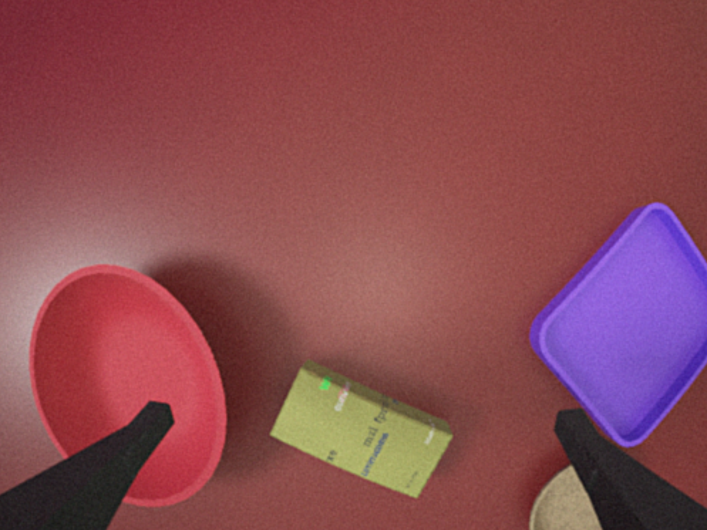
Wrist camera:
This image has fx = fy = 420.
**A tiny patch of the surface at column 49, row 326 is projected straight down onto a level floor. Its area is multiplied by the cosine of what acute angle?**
64°

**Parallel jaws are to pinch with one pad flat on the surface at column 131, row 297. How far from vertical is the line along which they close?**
47°

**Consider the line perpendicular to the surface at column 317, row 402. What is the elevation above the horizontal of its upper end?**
90°

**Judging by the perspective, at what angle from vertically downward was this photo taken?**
4°

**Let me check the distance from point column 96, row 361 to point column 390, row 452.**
5 inches

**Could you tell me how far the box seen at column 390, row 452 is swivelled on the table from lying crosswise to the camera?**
26°

